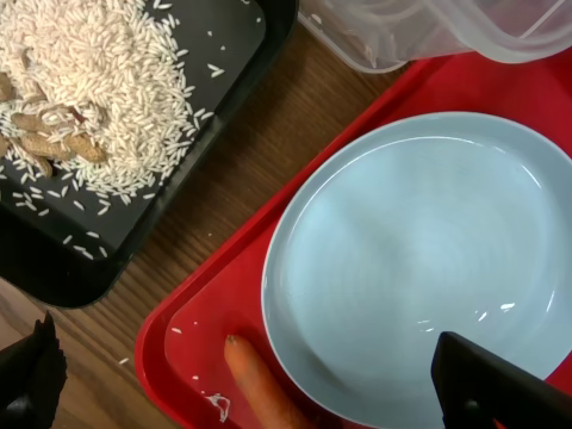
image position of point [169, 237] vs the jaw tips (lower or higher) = higher
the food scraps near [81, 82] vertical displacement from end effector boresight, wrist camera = up: 48mm
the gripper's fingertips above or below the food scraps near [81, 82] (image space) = below
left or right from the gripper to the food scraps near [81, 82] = left
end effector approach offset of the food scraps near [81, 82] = 124mm
